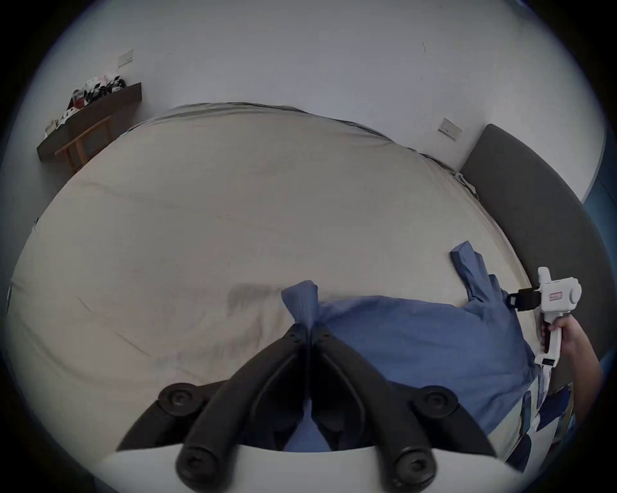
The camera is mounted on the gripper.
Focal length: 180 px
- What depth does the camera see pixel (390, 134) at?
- about 0.880 meters
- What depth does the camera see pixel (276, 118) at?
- about 0.645 meters
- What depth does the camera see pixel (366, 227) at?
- about 0.320 meters
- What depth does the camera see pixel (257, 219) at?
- about 0.273 meters
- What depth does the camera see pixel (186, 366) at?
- about 0.132 meters
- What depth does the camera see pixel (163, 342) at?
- about 0.137 meters
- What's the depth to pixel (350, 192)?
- about 0.381 meters
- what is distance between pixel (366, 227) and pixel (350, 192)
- about 0.104 meters
